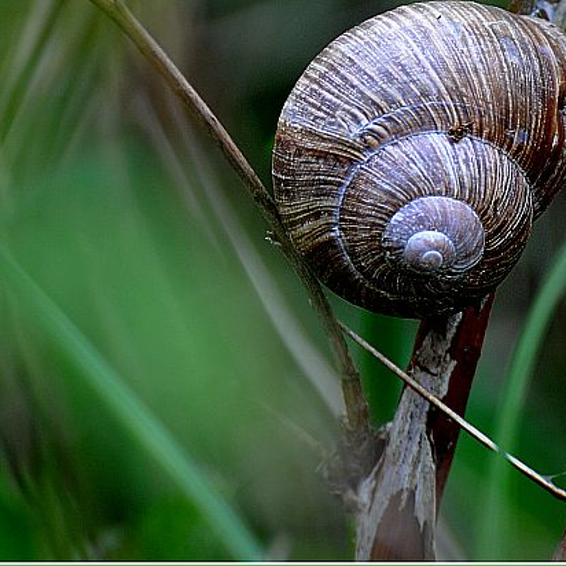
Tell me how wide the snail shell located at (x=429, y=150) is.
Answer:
around 3.7 centimetres
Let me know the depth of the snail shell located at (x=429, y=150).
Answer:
around 12.0 centimetres
